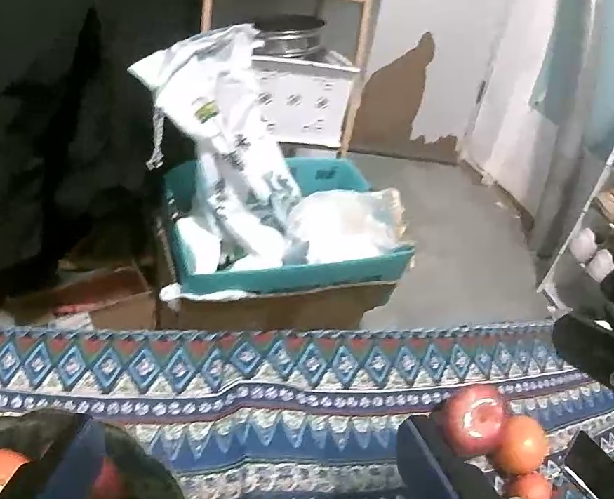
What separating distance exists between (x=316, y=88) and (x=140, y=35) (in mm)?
339

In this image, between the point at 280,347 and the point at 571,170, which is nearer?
the point at 280,347

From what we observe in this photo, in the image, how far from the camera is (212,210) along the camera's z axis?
0.593m

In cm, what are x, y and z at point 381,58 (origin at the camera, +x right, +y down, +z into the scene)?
(30.8, -75.3, 156.7)

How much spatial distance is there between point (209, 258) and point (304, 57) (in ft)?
1.575

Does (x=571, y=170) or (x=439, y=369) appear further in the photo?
(x=571, y=170)

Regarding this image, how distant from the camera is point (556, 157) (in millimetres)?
1382

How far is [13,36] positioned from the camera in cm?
36.3

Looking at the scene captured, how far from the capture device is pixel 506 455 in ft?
1.174

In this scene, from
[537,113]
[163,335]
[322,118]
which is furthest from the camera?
[537,113]

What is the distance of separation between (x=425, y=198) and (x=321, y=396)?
1.337 metres

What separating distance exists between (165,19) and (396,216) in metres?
0.443

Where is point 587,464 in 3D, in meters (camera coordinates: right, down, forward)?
(0.347, 0.237, 0.386)

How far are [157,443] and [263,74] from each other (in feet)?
1.978

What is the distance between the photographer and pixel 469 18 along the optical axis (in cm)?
151.7

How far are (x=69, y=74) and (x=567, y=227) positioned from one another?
5.140ft

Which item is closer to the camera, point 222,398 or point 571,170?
point 222,398

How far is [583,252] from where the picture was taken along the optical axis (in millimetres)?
1113

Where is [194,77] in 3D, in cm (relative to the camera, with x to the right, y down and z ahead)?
(-13.3, -21.7, 49.4)

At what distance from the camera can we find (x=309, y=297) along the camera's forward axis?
610 millimetres

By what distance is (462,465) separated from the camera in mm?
84

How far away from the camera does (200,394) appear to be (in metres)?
0.371

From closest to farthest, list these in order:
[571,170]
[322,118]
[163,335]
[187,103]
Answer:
[163,335] < [187,103] < [322,118] < [571,170]
